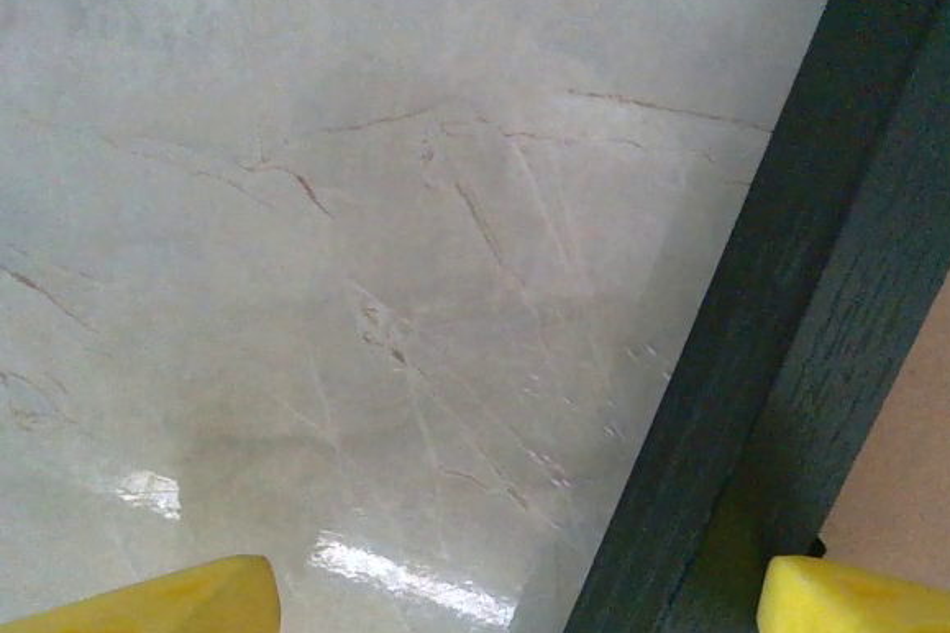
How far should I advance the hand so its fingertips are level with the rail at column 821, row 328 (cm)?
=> 0.7cm
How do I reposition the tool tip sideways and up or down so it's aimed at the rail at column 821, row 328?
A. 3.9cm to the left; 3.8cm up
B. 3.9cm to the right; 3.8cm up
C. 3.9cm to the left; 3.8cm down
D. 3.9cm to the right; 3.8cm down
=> B.
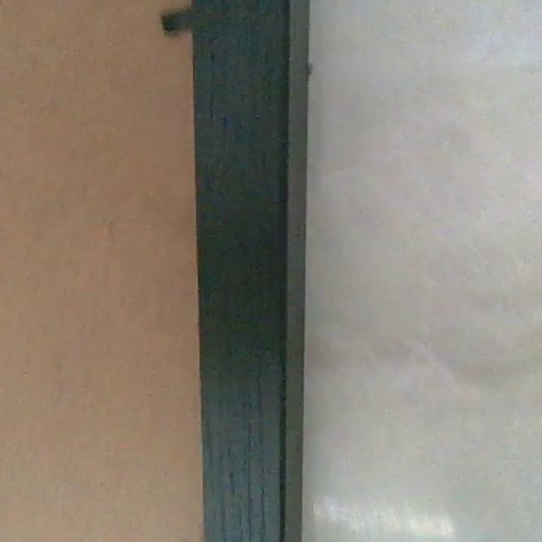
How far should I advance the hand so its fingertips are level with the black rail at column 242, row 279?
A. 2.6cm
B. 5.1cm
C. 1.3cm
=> B.
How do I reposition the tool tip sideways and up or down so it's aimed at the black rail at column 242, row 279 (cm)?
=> 0.7cm to the left; 1.0cm up
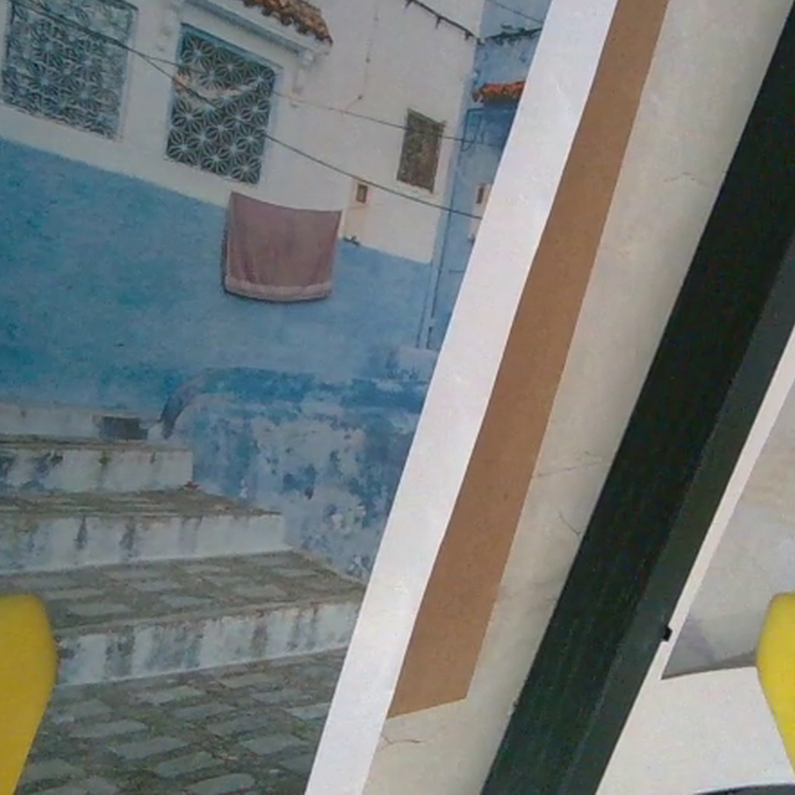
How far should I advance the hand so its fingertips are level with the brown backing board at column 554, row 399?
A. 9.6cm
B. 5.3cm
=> A.
